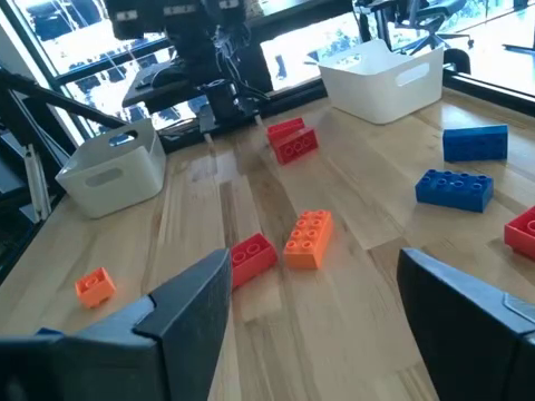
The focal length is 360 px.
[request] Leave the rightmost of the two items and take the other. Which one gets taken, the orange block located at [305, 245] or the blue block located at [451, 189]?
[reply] the orange block
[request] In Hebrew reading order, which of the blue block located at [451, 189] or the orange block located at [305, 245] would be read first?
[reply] the blue block
